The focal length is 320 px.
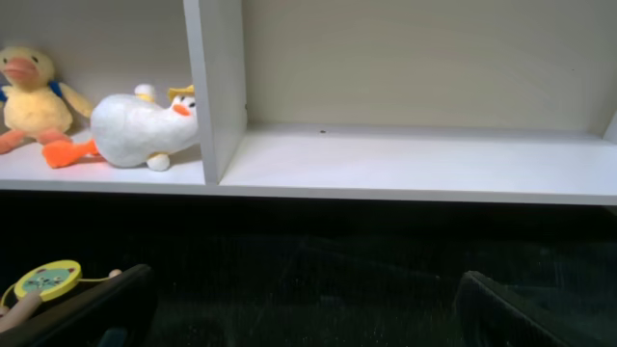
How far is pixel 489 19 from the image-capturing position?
0.421m

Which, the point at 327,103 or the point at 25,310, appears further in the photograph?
the point at 327,103

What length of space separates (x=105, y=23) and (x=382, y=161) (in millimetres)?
397

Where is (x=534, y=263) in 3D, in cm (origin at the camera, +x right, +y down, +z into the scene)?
(25.2, 9.6, 34.7)

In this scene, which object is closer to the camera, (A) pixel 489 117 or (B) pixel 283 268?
(B) pixel 283 268

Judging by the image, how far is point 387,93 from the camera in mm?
466

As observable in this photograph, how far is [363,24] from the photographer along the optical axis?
1.387 ft

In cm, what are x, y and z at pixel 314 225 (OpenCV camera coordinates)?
(1.0, 6.2, 40.5)

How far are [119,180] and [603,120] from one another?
0.672 meters

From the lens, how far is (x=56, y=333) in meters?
0.062

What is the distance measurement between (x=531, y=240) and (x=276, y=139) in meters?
0.343

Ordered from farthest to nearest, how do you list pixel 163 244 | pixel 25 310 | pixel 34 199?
pixel 34 199 > pixel 163 244 > pixel 25 310

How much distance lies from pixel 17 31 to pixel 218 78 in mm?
320

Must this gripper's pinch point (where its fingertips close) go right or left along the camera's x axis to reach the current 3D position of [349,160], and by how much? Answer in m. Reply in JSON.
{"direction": "right", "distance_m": 0.050}

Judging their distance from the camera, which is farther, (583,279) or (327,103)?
(327,103)

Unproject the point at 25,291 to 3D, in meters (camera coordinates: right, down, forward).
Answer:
(-0.253, 0.103, 0.282)

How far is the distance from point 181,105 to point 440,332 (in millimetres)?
329

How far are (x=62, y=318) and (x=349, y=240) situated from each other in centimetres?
33.3

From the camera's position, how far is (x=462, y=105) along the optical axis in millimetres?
474

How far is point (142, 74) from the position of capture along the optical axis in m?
0.435

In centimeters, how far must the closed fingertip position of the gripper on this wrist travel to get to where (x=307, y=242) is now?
28.0

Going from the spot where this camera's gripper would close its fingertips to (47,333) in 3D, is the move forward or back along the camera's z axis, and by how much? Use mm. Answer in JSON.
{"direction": "back", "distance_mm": 38}

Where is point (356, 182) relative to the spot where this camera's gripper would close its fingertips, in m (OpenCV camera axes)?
(0.051, -0.024, 0.228)

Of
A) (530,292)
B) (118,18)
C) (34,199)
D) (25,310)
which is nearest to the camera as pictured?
(25,310)

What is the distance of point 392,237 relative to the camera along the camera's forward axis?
1.264 feet

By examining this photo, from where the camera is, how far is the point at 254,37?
1.405ft

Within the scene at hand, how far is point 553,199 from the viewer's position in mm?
322
